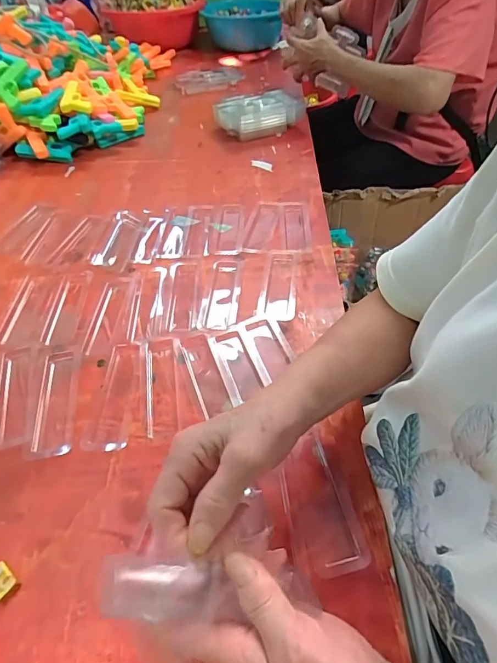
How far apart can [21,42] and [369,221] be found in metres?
0.865

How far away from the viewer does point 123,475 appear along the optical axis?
1.359 ft

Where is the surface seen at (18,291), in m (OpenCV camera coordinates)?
(-0.318, -0.056, 0.596)

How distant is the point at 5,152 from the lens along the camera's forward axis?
860mm

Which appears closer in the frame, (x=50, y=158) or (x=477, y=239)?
(x=477, y=239)

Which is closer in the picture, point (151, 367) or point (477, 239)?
point (477, 239)

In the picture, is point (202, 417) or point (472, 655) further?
point (202, 417)

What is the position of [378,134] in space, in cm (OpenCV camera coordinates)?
(33.7, -50.9, 105.0)

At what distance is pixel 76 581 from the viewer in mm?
357

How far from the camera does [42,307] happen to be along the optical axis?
1.888 ft

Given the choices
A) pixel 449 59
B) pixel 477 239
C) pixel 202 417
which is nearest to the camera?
pixel 477 239

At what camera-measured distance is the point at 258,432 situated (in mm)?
270

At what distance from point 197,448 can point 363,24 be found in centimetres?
124.6

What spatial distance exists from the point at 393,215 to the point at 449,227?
2.364ft

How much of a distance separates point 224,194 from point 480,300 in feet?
1.869

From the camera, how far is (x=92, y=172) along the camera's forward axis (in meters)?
0.823

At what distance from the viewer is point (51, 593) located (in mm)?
354

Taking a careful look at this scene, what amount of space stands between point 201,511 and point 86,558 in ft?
0.575

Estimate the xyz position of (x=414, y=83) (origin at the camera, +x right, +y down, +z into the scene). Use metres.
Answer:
(0.308, -0.461, 0.746)

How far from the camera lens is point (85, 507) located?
395mm

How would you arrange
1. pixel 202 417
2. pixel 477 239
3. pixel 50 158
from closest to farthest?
1. pixel 477 239
2. pixel 202 417
3. pixel 50 158

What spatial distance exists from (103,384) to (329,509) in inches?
10.85

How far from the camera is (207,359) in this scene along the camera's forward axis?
49.7 cm
